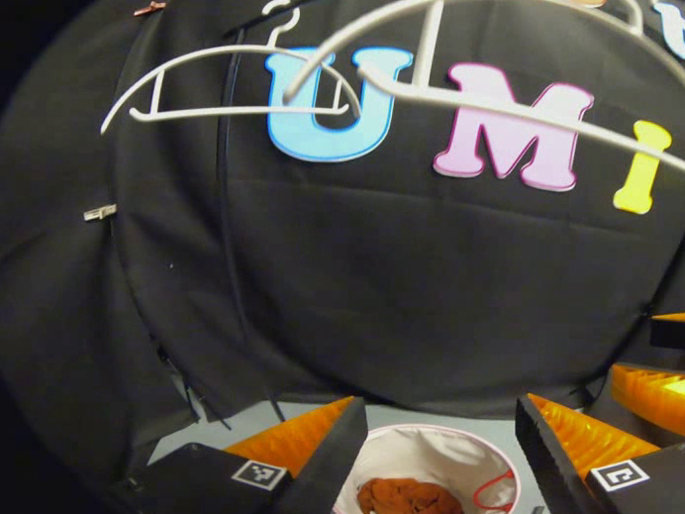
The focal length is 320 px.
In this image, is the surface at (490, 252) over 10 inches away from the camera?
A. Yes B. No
A
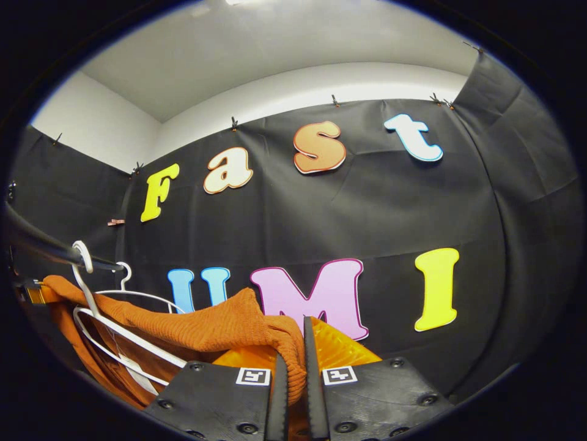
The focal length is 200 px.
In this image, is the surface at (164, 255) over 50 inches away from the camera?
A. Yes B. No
B
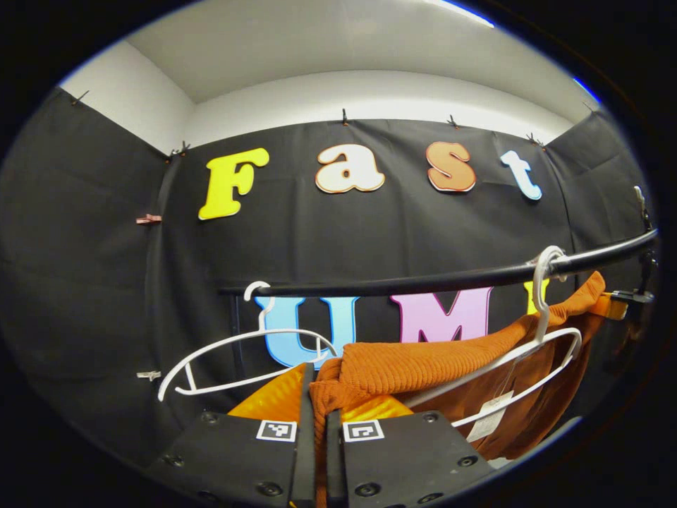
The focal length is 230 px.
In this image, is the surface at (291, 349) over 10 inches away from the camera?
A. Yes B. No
A
